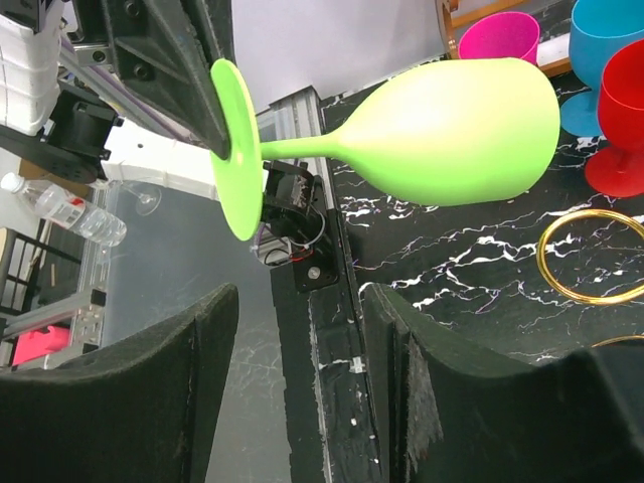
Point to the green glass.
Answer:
[453, 126]

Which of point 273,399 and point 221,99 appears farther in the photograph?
point 273,399

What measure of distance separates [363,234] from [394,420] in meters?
0.497

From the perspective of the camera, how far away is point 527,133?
19.2 cm

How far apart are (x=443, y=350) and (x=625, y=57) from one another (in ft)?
1.445

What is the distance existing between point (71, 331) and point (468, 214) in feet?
2.493

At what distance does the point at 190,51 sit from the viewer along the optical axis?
167 mm

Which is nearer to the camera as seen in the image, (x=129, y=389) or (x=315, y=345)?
(x=129, y=389)

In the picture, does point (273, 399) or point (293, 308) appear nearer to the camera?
point (273, 399)

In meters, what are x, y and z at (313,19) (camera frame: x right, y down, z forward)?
(-0.015, -0.370, 0.644)

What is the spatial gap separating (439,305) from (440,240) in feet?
0.297

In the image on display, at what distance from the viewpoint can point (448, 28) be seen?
595mm

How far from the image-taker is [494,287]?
1.604 ft

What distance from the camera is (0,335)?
82.2 centimetres

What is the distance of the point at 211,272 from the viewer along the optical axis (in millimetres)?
692

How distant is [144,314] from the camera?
72.0 centimetres

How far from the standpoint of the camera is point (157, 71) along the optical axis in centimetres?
19.8

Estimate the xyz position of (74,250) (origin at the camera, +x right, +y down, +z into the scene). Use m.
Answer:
(-1.345, 0.026, 2.129)
